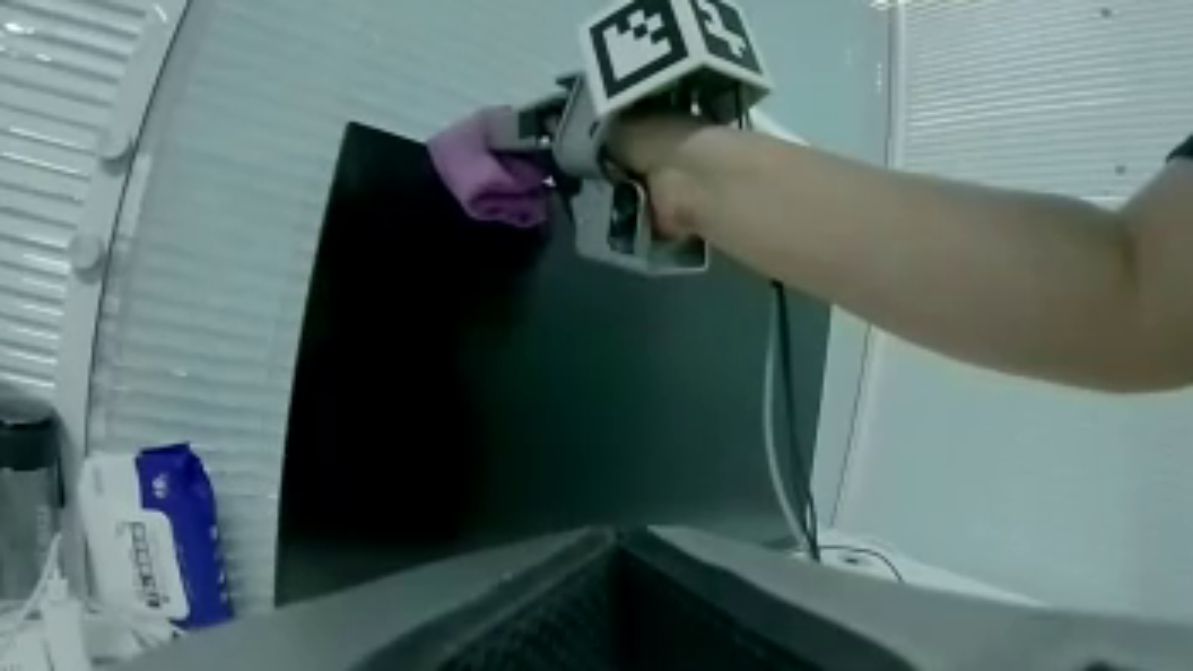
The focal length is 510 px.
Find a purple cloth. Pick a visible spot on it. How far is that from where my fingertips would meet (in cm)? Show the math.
Where the fingertips would meet: pixel (659, 524), depth ≈ 11.0 cm
Purple cloth: pixel (503, 188), depth ≈ 36.1 cm
Forward = object depth - fingertip depth = 36.1 - 11.0 = 25.1 cm
Right of the fingertips ≈ -9.5 cm
Down from the fingertips ≈ -12.7 cm
Straight-line distance = √(forward² + right² + down²) = √(25.1² + (-9.5)² + (-12.7)²) = 29.7 cm
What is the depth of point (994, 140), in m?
0.954
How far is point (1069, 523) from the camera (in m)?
0.720
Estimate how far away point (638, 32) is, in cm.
25.2
